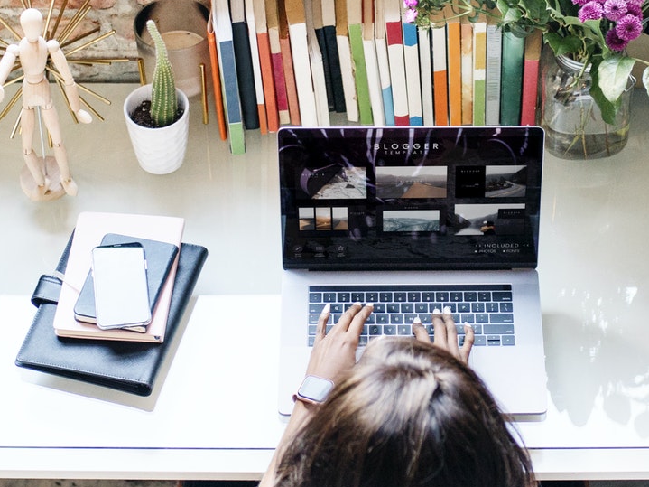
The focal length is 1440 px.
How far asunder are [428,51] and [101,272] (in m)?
0.58

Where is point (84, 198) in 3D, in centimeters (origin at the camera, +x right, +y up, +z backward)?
(-36, 7, -223)

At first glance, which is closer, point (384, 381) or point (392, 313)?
point (384, 381)

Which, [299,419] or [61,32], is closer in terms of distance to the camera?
[299,419]

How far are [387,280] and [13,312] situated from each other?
0.53m

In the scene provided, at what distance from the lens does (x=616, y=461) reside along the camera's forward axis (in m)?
1.88

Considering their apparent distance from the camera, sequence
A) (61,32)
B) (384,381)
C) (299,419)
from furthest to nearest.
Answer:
(61,32) > (299,419) > (384,381)

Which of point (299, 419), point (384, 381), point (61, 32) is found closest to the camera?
point (384, 381)

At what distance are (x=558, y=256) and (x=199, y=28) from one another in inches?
26.1

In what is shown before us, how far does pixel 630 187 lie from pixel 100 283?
32.0 inches

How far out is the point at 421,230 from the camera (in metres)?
2.04

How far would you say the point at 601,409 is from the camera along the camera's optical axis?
1923mm

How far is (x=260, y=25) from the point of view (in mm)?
2156

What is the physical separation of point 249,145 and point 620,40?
0.66 metres

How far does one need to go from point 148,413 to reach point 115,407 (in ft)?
0.15

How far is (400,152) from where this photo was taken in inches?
77.6

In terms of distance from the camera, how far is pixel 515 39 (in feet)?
7.01

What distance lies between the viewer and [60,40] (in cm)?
216

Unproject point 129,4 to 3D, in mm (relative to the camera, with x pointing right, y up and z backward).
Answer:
(-312, 385, -2340)

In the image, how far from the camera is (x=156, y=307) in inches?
79.3

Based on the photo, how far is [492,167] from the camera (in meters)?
1.97

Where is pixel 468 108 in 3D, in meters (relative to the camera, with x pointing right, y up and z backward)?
(0.22, 0.21, -2.23)

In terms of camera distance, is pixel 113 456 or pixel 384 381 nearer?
pixel 384 381
